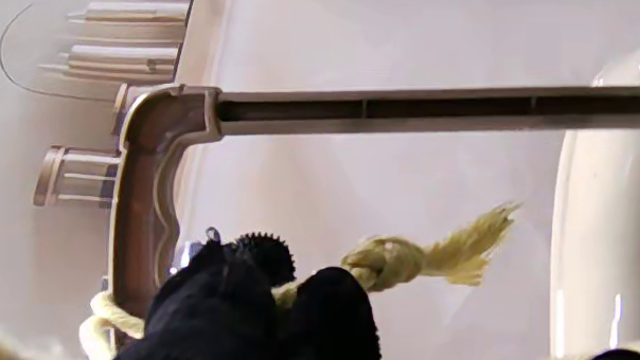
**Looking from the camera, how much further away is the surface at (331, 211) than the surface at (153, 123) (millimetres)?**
325 mm

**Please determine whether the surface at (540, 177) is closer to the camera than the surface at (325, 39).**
yep

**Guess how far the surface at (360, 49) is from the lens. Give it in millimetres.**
584 mm

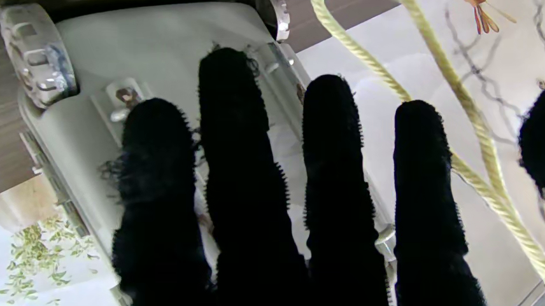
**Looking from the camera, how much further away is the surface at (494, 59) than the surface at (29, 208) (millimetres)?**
82 mm

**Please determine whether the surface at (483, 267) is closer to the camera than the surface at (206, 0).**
nope

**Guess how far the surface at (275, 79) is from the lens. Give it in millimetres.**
266 mm

